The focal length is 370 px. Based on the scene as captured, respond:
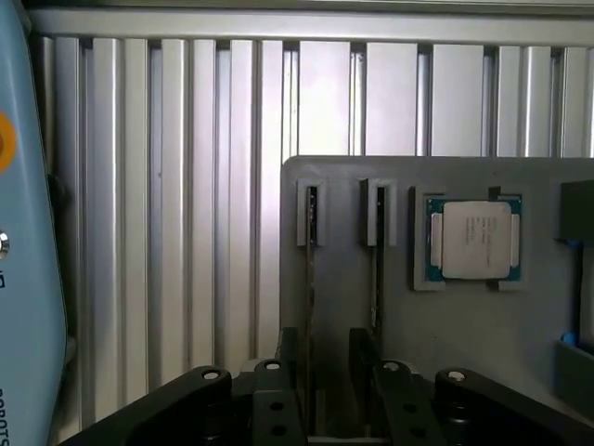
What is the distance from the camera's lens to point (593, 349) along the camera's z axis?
0.198 metres

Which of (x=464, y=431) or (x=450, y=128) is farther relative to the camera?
(x=450, y=128)

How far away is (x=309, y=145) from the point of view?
21.4 centimetres

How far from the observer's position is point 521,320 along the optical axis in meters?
0.212

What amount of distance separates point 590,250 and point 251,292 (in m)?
0.192

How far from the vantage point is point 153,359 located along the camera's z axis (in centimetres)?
21.7

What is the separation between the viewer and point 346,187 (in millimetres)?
210

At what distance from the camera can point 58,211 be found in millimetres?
213

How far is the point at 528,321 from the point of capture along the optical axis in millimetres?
212

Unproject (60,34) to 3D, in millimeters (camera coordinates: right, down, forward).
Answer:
(-138, -112, 211)

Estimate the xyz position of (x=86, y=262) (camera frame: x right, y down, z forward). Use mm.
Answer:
(-124, 21, 215)

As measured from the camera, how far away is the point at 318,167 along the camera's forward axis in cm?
21.0

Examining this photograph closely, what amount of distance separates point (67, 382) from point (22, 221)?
10.3 cm

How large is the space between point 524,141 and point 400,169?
0.260 feet

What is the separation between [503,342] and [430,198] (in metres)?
0.097

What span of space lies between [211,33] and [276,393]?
0.656 ft

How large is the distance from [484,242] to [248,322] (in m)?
0.141

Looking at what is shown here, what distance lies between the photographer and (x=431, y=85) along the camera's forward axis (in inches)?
8.48

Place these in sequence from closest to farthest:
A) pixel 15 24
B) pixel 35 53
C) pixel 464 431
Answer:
1. pixel 464 431
2. pixel 15 24
3. pixel 35 53

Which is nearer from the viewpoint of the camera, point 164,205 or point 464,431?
point 464,431

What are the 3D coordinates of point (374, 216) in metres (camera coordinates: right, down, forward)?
(0.040, -0.006, 0.188)

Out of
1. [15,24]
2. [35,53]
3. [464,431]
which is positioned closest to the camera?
[464,431]

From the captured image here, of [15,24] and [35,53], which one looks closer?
[15,24]
